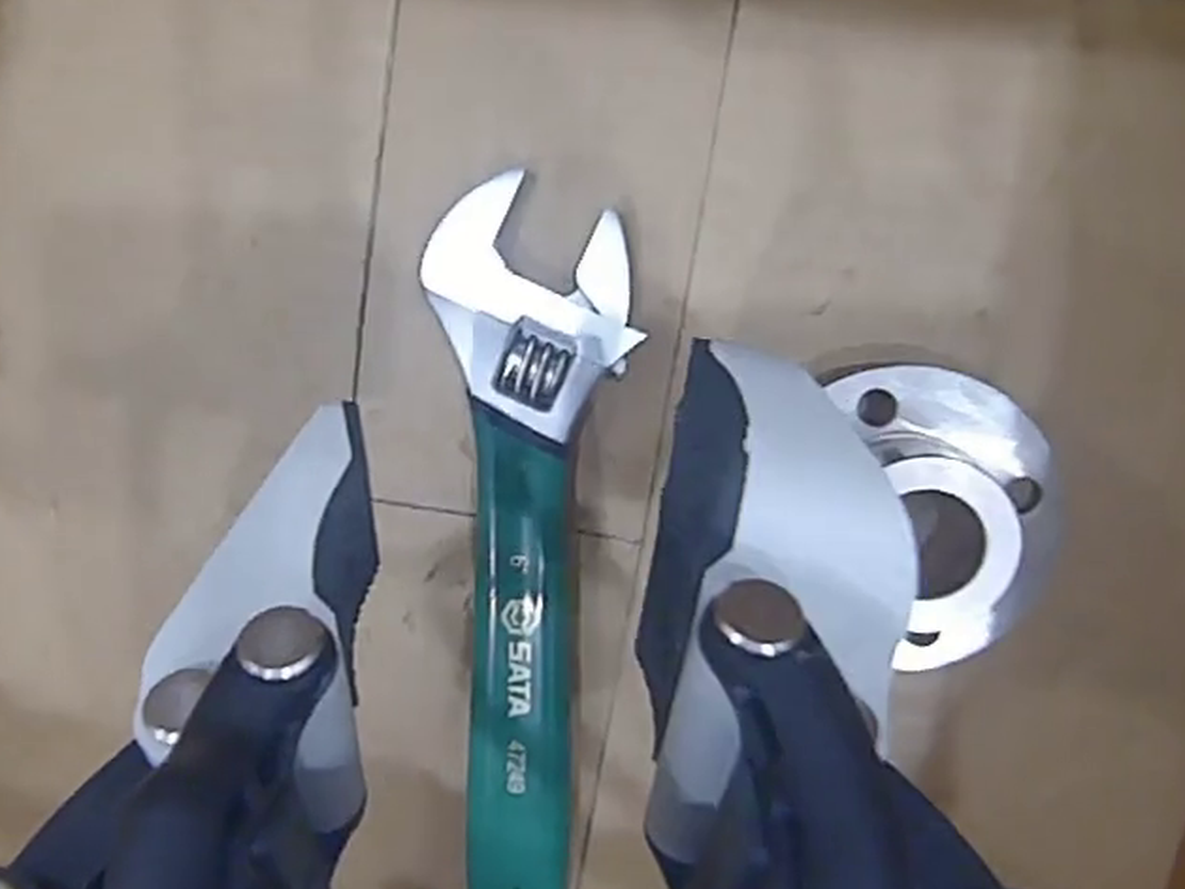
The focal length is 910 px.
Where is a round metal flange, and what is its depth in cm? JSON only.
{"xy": [969, 468], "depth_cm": 14.1}
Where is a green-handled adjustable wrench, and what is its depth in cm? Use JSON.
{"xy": [534, 351], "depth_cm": 16.5}
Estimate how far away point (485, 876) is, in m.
0.184
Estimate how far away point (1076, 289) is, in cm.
15.5
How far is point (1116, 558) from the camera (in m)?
0.161
